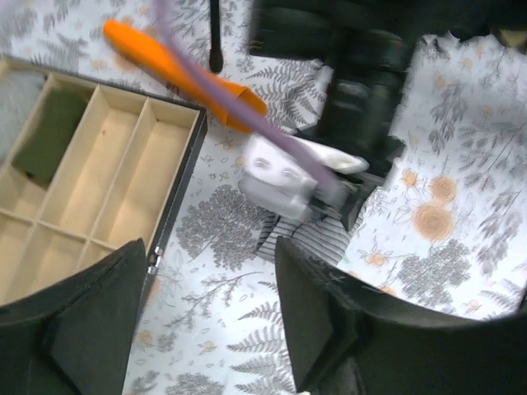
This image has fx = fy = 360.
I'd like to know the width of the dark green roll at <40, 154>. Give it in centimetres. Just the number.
3.8
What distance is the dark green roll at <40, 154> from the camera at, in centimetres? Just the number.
36.6
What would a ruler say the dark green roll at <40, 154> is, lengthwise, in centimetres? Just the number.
10.4
